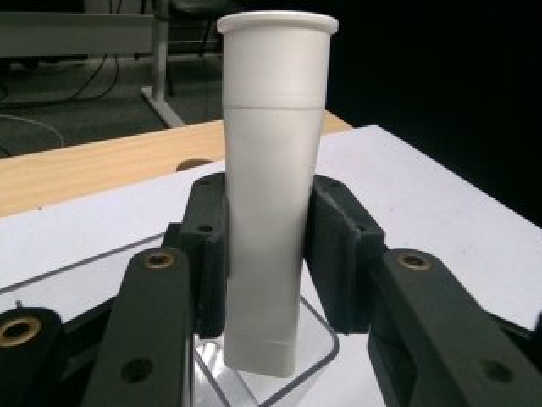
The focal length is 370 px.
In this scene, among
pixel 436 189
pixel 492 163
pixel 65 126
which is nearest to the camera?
pixel 436 189

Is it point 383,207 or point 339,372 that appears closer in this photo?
point 339,372

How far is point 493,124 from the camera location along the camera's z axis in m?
0.689

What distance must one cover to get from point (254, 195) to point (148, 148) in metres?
0.313

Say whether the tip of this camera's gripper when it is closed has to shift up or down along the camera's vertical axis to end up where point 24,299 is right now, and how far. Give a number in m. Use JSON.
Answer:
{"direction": "down", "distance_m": 0.054}

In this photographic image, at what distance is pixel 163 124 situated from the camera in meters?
1.560

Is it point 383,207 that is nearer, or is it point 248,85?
point 248,85

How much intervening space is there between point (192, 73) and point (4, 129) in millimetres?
1030

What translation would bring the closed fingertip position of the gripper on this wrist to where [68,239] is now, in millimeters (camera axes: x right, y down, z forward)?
(-139, 23, 128)

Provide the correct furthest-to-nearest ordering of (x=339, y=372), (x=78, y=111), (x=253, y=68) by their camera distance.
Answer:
(x=78, y=111)
(x=339, y=372)
(x=253, y=68)

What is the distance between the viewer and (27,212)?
24.9cm

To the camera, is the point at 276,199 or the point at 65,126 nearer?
the point at 276,199

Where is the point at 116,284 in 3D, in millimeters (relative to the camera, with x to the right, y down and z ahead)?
(-98, 51, 224)

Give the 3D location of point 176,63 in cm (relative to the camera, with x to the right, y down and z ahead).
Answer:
(-54.7, -81.1, 209.3)

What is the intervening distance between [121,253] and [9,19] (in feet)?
4.907

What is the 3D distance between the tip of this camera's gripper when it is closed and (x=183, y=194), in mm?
205

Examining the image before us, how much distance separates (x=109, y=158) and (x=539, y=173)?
2.229 ft

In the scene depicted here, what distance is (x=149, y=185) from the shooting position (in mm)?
302

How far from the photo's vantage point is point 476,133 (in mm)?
713

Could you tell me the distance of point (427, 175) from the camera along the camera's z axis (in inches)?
16.36

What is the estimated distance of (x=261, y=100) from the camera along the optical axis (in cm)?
8.9

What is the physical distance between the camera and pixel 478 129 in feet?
2.332

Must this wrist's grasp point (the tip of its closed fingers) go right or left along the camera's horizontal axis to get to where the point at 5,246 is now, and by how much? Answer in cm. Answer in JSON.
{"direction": "left", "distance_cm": 17.3}

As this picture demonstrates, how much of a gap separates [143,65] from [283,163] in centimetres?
215.2

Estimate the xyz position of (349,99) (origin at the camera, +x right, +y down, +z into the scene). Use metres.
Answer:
(0.195, -0.261, 0.938)

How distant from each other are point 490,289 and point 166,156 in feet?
1.017

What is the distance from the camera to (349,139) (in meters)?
0.436
